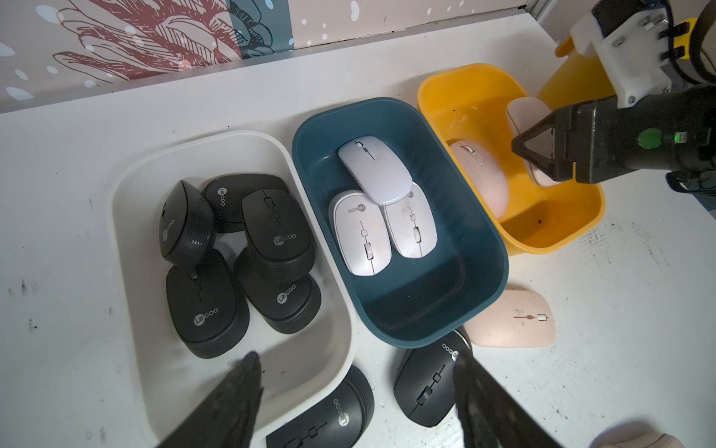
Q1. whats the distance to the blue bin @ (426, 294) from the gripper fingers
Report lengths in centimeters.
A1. About 21.4 centimeters straight-line.

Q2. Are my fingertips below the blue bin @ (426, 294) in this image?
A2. Yes.

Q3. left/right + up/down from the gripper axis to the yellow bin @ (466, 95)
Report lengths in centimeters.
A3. It's 17.1 centimeters to the right and 7.2 centimeters up.

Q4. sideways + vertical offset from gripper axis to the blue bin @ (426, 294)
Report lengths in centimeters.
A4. To line the gripper up with the blue bin @ (426, 294) in its own frame, it should move 8.1 centimeters to the right and 11.6 centimeters down.

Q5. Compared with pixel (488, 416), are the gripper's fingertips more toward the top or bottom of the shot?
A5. The gripper's fingertips are nearer the top of the shot than pixel (488, 416).

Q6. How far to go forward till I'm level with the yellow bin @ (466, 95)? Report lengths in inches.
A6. Around 14.4 inches to go.

